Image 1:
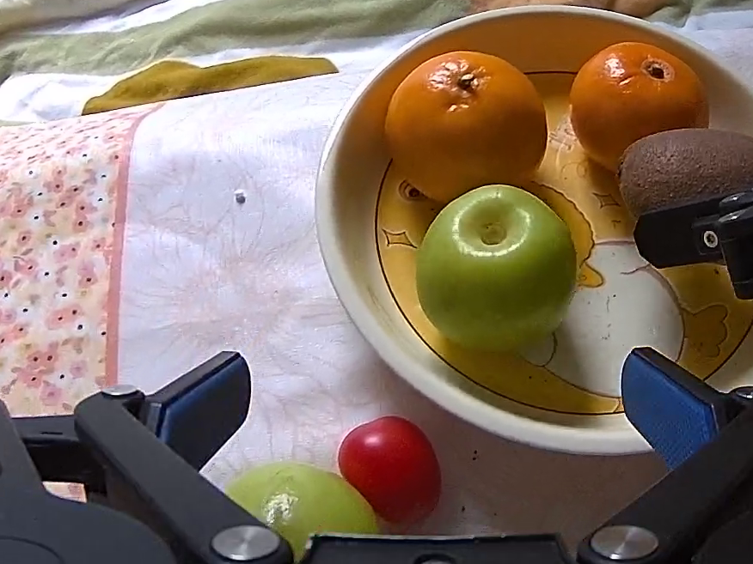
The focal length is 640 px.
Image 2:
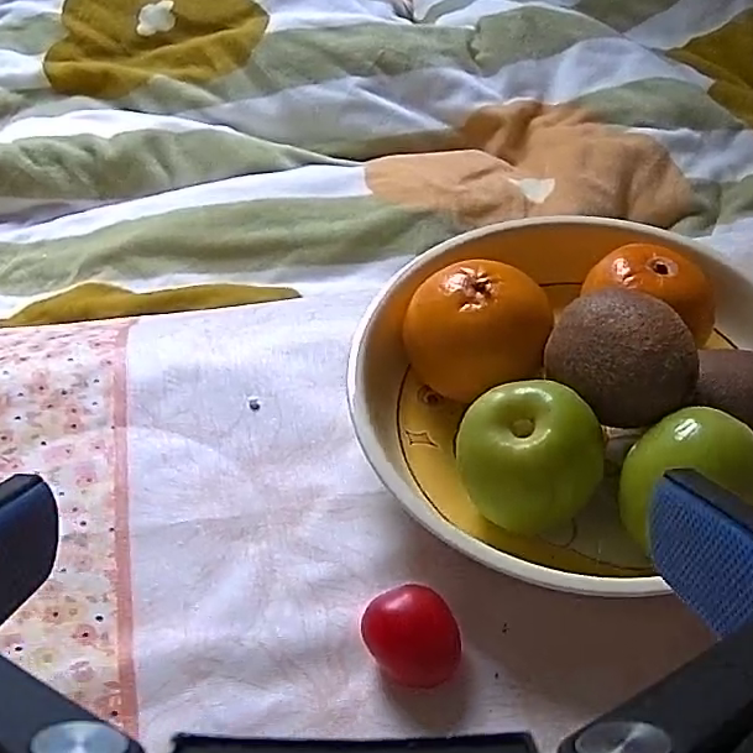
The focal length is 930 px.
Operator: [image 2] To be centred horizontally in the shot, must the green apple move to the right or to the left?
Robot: left
